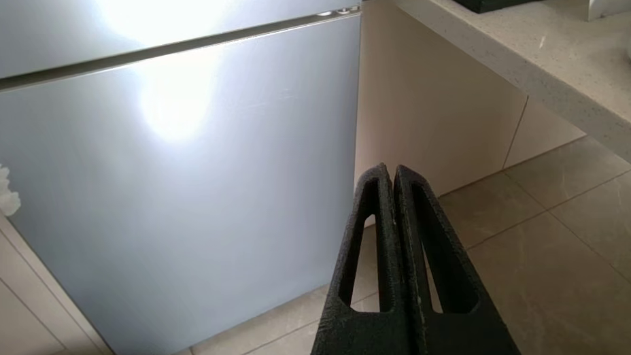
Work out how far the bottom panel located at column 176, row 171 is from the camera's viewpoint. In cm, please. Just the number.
78.9
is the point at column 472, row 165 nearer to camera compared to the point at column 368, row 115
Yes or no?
no
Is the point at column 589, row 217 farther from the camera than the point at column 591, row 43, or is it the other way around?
point at column 589, row 217
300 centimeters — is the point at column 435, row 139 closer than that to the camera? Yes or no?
yes
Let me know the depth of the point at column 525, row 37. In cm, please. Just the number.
55.9
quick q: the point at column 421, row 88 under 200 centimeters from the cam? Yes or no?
yes
